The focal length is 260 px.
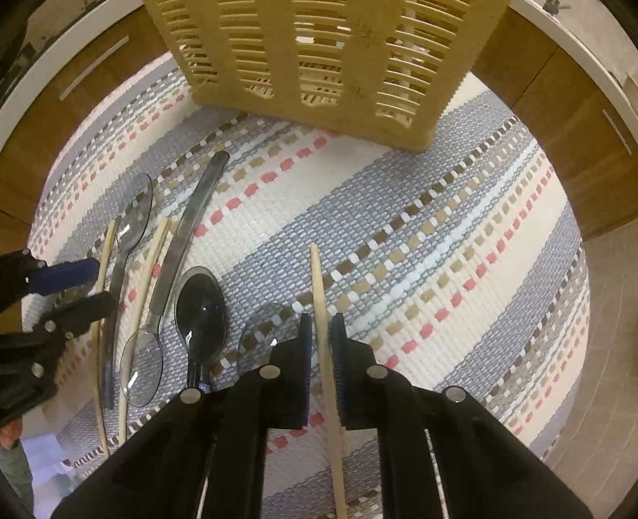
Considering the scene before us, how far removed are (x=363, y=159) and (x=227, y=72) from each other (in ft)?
0.344

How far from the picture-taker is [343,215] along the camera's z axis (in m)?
0.141

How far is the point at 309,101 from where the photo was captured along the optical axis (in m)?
0.134

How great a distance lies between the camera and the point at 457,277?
5.30 inches

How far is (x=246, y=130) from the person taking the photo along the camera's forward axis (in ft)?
0.503

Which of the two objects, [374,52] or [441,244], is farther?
[441,244]

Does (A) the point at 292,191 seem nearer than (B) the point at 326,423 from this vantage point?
No

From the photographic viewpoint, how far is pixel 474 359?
0.125 metres

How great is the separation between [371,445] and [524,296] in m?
0.138

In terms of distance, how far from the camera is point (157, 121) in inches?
6.25

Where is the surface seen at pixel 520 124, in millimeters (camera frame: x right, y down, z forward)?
(190, -129, 159)

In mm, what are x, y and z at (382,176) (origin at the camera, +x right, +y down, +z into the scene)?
(38, -50, 146)

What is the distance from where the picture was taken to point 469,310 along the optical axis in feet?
0.429

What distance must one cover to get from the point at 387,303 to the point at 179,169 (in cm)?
15.8

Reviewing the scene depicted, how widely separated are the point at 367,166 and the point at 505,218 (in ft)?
0.341

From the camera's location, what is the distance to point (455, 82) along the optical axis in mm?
87

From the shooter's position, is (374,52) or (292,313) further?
(292,313)

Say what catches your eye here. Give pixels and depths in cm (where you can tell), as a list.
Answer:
- tiled floor (614, 366)
- chopstick (324, 324)
- black spoon (202, 308): 11.6 cm
- clear spoon (258, 337)
